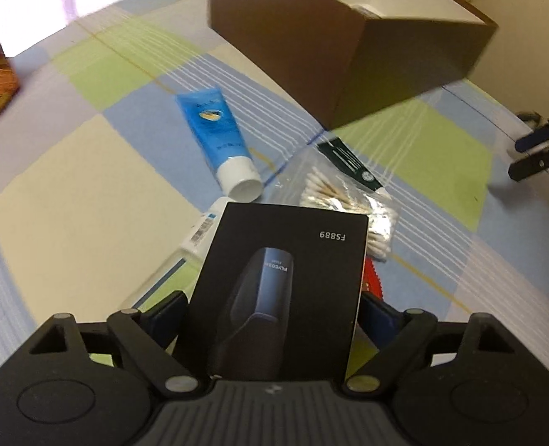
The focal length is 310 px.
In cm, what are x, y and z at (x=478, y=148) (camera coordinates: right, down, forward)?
(24.2, -8.8, 30.4)

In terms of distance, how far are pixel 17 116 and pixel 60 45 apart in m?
0.15

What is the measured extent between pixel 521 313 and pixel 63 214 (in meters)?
0.39

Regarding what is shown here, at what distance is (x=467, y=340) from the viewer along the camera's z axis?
0.235 feet

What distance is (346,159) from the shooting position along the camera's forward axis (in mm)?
255

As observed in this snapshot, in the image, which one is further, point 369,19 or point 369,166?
point 369,166

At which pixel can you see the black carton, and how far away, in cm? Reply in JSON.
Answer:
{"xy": [284, 283], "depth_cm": 13.3}

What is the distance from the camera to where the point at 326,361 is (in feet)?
0.38

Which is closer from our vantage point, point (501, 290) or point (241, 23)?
point (501, 290)

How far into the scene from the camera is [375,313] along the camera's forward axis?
119 millimetres

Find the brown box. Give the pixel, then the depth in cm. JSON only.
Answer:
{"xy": [317, 50], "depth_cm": 22.8}

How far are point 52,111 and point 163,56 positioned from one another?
140mm

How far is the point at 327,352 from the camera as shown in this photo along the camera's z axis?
11.7 centimetres

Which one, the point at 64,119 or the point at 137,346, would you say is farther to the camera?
the point at 64,119

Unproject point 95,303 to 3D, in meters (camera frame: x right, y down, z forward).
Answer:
(-0.115, 0.052, 0.172)

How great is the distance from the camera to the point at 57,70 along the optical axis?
10.98 inches

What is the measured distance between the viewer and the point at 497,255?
9.13 inches

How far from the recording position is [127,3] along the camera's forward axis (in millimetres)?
384

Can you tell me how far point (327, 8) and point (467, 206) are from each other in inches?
8.44
